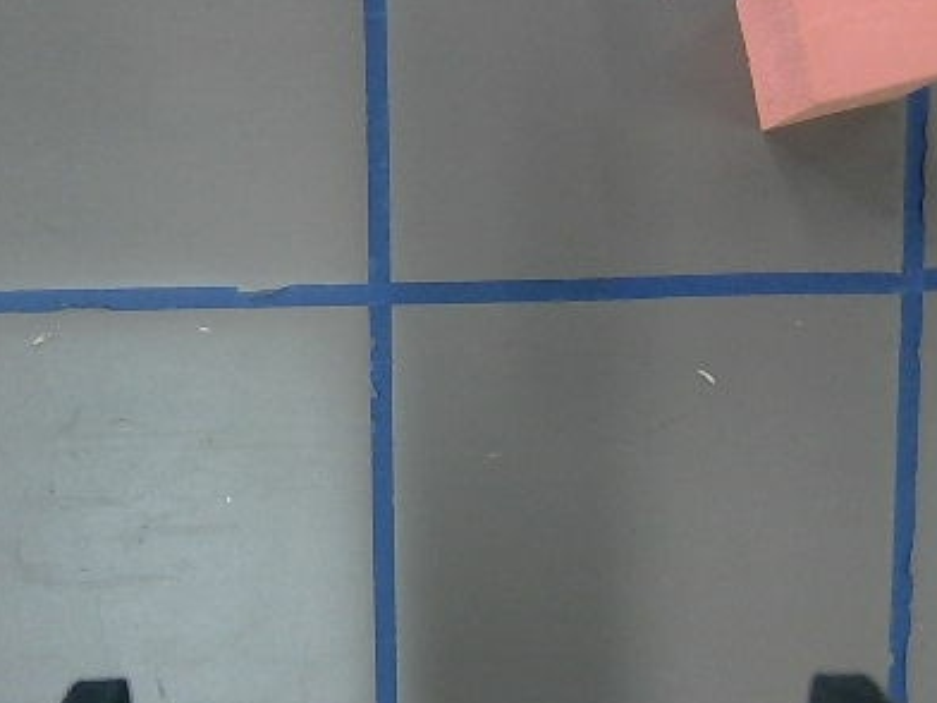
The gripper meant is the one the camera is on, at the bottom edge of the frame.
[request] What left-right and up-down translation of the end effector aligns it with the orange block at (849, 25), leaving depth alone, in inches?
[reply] right: 6.3 inches, up: 5.3 inches
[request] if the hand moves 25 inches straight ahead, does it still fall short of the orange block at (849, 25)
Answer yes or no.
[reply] no
